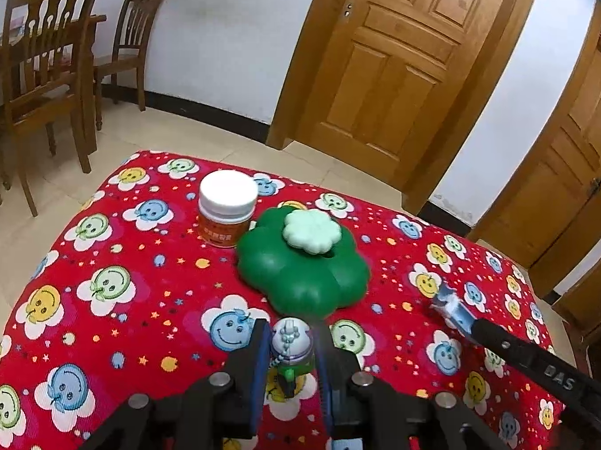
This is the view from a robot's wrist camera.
the white-lidded jar camera distance (centimeters): 17.2
object width the white-lidded jar (centimeters): 3.7
